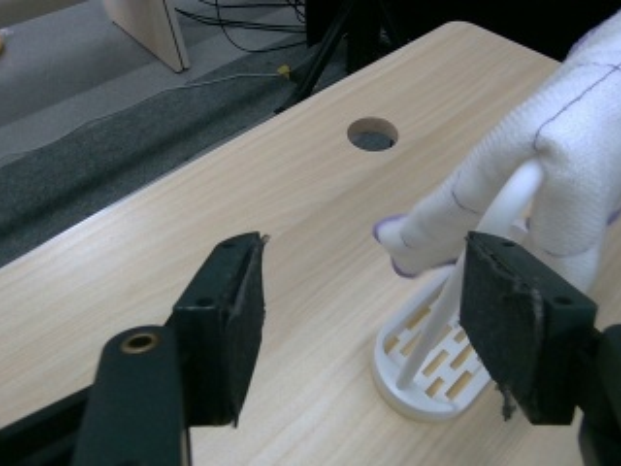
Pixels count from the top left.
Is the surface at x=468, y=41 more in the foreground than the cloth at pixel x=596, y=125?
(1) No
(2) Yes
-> 1
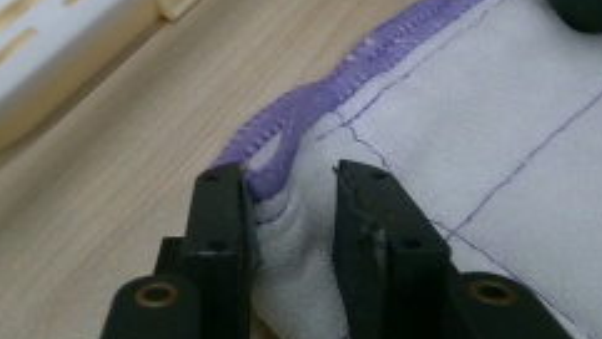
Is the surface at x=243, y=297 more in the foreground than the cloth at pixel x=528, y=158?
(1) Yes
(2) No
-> 1
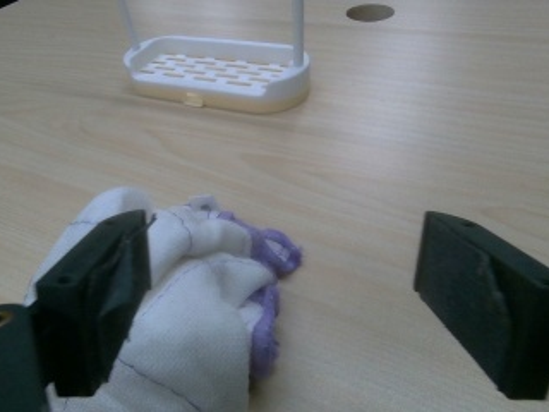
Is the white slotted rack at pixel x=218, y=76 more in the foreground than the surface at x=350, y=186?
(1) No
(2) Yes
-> 1
